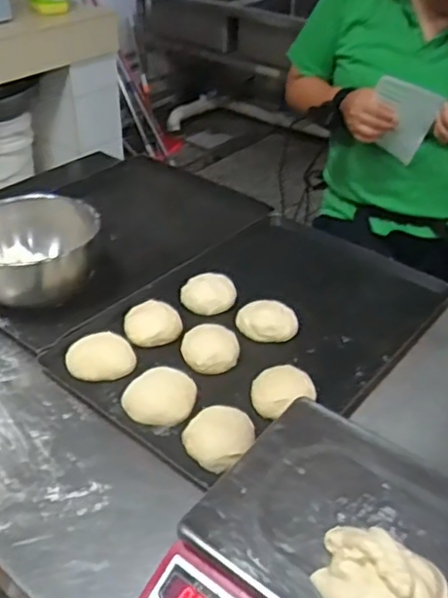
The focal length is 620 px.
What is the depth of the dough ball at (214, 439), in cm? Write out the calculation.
Opposite edges: (244, 412), (197, 463)
Actual size ≈ 8.9 cm
Size in the image = √((244 − 197)² + (463 − 412)²) = 69 px
Distance from the camera = focal length × actual size ÷ size in the image = 620 × 8.9 ÷ 69 = 80.0 cm
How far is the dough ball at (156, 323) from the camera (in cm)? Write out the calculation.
Opposite edges: (123, 323), (183, 323)
Actual size ≈ 9.3 cm
Size in the image = 183 − 123 = 60 px
Distance from the camera = focal length × actual size ÷ size in the image = 620 × 9.3 ÷ 60 = 96.1 cm
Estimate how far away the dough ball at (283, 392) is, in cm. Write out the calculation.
Opposite edges: (251, 404), (309, 376)
Actual size ≈ 9.0 cm
Size in the image = √((309 − 251)² + (404 − 376)²) = 64 px
Distance from the camera = focal length × actual size ÷ size in the image = 620 × 9.0 ÷ 64 = 87.2 cm
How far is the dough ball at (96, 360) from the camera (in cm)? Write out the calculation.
Opposite edges: (64, 357), (136, 357)
Actual size ≈ 10.6 cm
Size in the image = 136 − 64 = 72 px
Distance from the camera = focal length × actual size ÷ size in the image = 620 × 10.6 ÷ 72 = 91.3 cm
